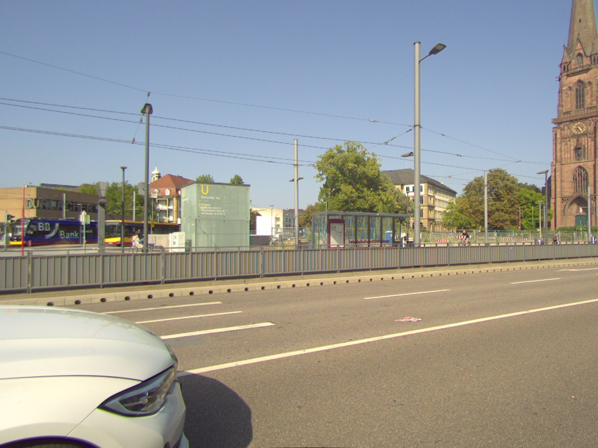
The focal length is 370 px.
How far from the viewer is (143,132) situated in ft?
32.8

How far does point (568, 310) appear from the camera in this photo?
6644 mm

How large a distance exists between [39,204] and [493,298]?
60402 millimetres

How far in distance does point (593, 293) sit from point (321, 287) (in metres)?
6.59

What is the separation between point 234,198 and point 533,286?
16665mm

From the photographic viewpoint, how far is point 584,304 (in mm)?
7023

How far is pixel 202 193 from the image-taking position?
70.2 feet

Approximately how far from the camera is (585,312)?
21.1 feet

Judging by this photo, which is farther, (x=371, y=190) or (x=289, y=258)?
(x=371, y=190)

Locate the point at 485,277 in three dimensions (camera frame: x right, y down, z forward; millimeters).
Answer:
(6347, 1740, 12269)

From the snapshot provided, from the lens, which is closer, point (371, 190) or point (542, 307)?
point (542, 307)

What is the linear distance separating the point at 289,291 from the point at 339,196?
6675cm

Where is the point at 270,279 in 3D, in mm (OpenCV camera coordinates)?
(-843, 1623, 11150)

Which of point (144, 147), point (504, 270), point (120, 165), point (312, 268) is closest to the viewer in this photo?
point (144, 147)

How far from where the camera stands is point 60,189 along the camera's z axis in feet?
184

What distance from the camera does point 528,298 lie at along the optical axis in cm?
781

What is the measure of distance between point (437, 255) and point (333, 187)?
6462 cm

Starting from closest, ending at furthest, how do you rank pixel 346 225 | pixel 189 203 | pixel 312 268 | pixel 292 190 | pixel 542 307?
pixel 542 307 → pixel 312 268 → pixel 189 203 → pixel 292 190 → pixel 346 225

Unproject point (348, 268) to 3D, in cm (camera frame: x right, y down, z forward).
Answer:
(179, 151, 1305)

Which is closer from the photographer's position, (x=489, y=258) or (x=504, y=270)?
(x=504, y=270)

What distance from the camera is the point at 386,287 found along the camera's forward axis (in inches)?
395

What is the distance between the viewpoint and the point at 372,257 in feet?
44.4

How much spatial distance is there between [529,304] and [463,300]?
1.23 meters
